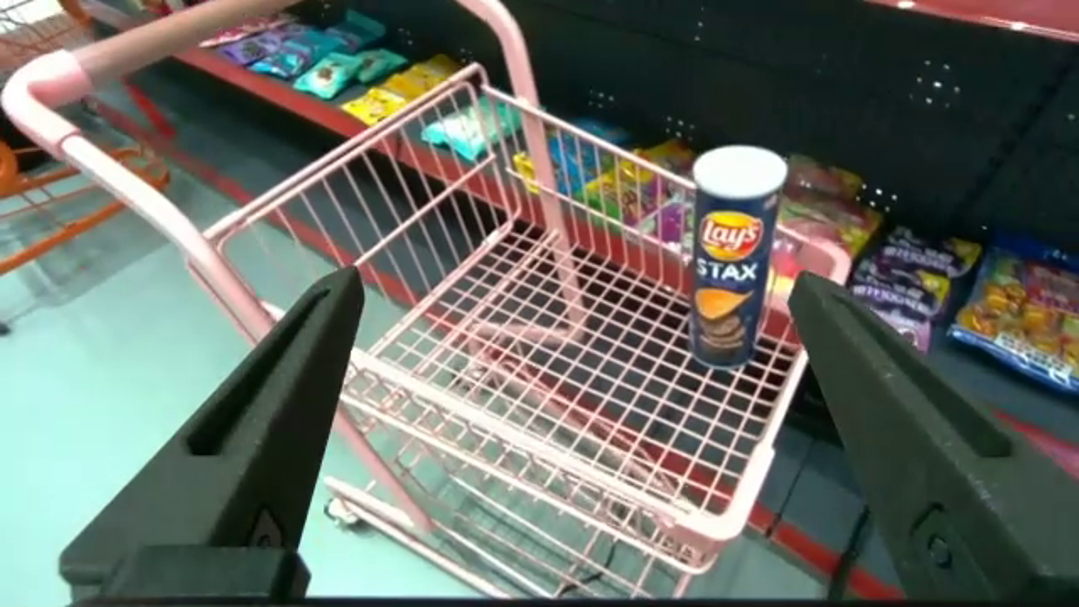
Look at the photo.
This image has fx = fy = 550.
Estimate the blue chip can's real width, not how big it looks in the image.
About 6.4 centimeters.
